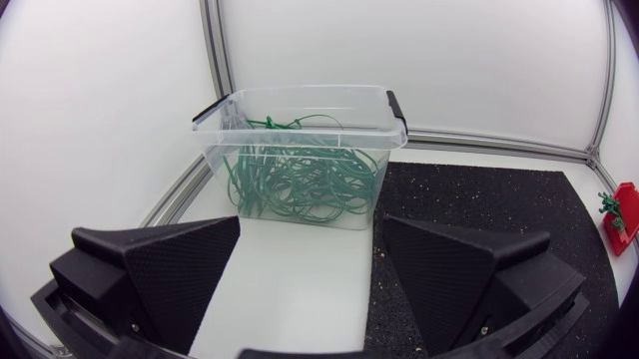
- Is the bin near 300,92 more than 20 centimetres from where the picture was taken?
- Yep
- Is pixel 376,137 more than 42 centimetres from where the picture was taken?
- Nope
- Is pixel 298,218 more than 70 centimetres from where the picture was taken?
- Nope
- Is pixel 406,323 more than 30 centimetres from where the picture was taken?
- Nope
